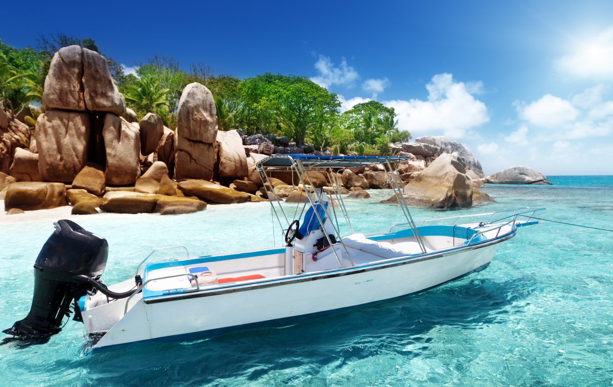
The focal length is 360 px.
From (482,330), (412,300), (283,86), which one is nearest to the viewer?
(482,330)

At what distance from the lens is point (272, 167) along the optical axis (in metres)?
7.21

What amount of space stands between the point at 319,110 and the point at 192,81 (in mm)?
16745

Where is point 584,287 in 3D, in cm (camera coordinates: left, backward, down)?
(-614, -747, 208)

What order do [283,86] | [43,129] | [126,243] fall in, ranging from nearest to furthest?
[126,243] < [43,129] < [283,86]

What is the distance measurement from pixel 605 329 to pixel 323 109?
114 ft

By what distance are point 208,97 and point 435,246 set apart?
1899 cm

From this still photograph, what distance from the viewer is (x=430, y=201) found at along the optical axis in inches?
791

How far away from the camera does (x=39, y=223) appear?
1512 centimetres

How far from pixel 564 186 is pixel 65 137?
62.4 metres

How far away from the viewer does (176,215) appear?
1791 centimetres

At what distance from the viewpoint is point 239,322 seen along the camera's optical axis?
5.41m

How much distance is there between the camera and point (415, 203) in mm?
20928

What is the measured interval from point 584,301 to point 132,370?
26.0ft

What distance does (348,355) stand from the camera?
5154mm

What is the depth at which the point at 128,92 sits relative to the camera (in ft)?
94.0

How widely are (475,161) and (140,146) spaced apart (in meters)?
56.0

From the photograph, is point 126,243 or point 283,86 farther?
point 283,86

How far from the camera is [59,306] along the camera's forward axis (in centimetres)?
490

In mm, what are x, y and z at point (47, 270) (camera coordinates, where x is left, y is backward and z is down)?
(3076, -4798, 920)

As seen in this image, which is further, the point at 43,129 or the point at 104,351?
the point at 43,129

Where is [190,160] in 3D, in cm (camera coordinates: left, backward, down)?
(697, -2325, -204)
